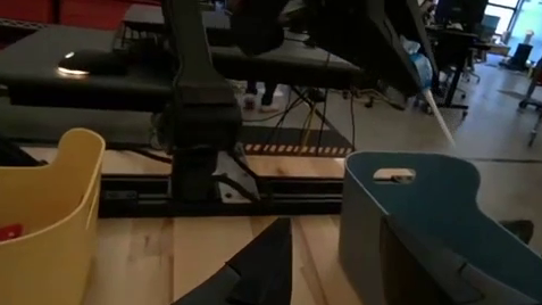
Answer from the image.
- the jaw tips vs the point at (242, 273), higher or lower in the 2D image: higher
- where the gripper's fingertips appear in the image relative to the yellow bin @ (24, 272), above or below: above
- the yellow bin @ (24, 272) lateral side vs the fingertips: left
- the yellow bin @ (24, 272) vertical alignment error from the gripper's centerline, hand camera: 9 centimeters down
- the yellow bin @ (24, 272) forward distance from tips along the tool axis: 9 centimeters
